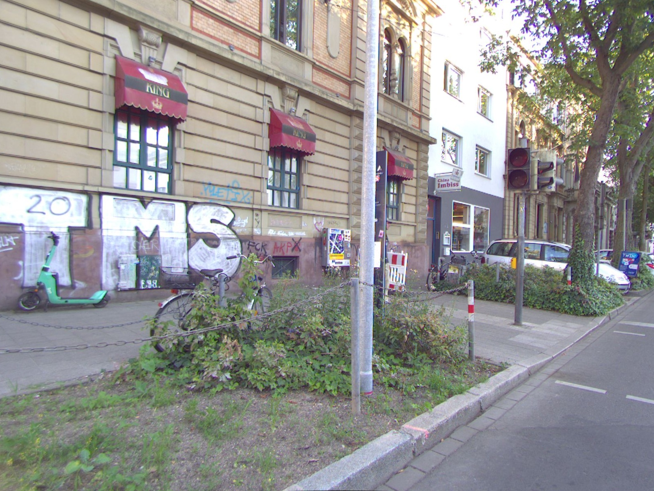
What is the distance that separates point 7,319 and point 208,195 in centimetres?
417

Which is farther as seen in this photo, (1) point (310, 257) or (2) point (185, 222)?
(1) point (310, 257)

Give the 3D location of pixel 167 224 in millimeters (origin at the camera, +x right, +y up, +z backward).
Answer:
(-3193, 413, -8206)

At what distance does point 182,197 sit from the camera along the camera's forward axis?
8353mm

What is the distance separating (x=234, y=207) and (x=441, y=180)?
947 cm

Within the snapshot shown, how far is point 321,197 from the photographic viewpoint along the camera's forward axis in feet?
37.7

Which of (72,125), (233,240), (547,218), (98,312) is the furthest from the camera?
(547,218)

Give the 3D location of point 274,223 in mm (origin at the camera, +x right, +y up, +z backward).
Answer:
(-1311, 542, -10251)

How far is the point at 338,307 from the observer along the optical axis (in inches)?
215

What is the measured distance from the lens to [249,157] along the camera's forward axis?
963 centimetres

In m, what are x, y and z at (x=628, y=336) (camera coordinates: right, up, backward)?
(5.30, -1.52, -6.87)

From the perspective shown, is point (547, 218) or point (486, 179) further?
point (547, 218)

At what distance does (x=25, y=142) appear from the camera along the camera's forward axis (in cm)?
657

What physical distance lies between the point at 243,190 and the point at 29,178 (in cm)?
404

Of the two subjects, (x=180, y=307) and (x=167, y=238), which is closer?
(x=180, y=307)

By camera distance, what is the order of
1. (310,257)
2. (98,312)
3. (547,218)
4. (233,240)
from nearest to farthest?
(98,312), (233,240), (310,257), (547,218)

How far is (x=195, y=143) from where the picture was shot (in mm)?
8659

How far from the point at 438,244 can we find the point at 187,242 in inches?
441

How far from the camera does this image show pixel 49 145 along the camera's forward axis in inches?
269

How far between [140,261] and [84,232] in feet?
3.40

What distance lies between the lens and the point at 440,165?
1674 cm

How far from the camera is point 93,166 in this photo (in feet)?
23.8

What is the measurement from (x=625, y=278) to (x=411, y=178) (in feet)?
24.6
